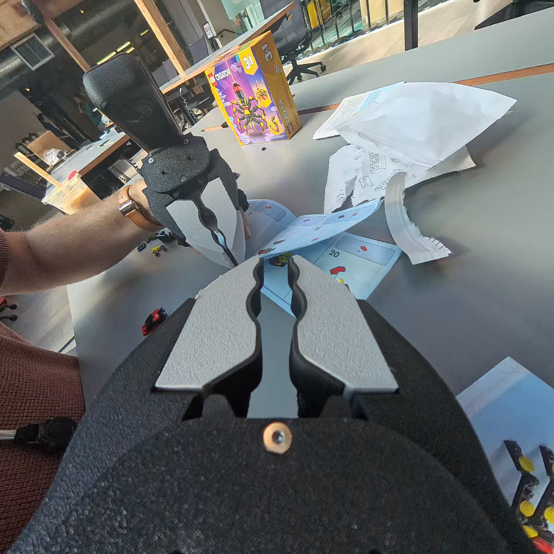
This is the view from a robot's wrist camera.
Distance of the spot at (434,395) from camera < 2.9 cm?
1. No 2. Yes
1
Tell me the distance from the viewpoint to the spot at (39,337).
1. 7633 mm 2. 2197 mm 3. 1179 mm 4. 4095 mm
2
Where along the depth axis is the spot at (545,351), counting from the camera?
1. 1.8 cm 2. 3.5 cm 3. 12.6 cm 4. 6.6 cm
3
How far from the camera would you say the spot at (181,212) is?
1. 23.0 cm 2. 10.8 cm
1
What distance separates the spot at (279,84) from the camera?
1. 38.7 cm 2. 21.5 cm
1
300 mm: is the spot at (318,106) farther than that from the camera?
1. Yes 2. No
1
